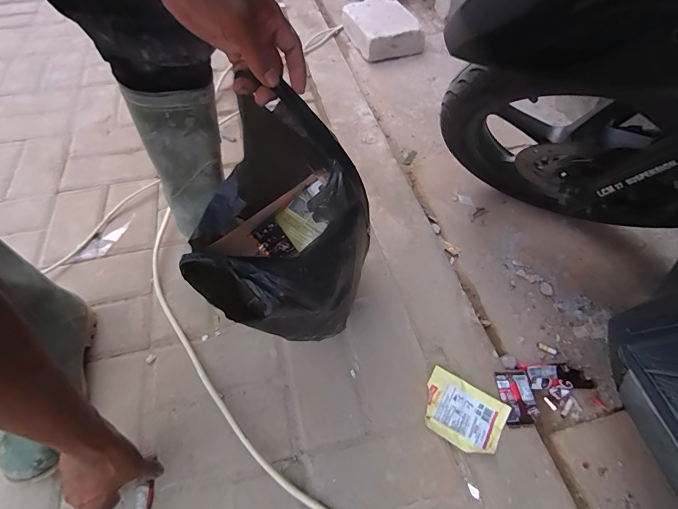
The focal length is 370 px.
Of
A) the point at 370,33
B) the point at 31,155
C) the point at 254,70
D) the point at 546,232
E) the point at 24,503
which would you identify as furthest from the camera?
the point at 370,33

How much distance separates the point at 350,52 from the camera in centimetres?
113.6

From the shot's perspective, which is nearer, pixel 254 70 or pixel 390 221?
pixel 254 70

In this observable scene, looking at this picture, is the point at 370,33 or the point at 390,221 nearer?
the point at 390,221

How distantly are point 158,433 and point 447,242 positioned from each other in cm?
60.1

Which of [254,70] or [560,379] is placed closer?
[254,70]

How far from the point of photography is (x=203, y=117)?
0.480m

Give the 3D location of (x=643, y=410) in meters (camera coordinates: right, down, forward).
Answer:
(0.320, 0.164, 0.387)

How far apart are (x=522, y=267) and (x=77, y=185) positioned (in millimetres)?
943

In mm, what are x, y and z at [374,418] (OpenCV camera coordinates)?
(54, 246, 553)

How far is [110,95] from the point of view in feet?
3.232

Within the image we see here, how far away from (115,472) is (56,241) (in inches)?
20.46

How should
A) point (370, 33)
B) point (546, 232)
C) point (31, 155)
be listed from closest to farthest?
1. point (546, 232)
2. point (31, 155)
3. point (370, 33)

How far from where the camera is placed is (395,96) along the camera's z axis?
1.026 m

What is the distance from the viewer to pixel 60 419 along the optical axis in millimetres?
340

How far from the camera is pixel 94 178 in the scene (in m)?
0.812

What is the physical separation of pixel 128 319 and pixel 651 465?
0.829m

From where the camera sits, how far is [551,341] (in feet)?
2.048

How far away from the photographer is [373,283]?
2.255 ft

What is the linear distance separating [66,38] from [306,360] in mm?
1257

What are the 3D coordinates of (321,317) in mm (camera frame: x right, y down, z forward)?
(-21, 75, 437)

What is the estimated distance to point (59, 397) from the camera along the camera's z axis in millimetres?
334

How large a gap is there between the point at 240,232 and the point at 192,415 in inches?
11.67
